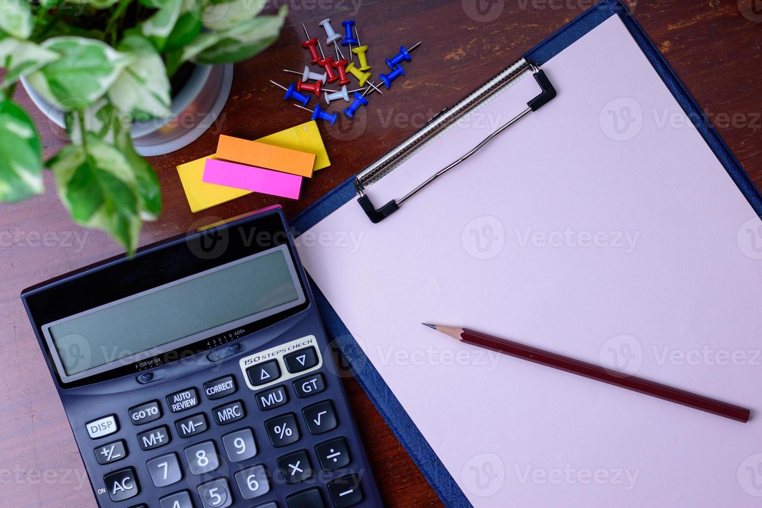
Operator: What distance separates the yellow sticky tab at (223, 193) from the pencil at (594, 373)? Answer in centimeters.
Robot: My estimate is 22.5cm.
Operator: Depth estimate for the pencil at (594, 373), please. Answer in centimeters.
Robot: 40.7cm from the camera.
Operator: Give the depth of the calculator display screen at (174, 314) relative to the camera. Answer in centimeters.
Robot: The calculator display screen at (174, 314) sits about 37.6cm away.
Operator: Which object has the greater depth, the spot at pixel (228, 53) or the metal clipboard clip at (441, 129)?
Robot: The metal clipboard clip at (441, 129) is more distant.
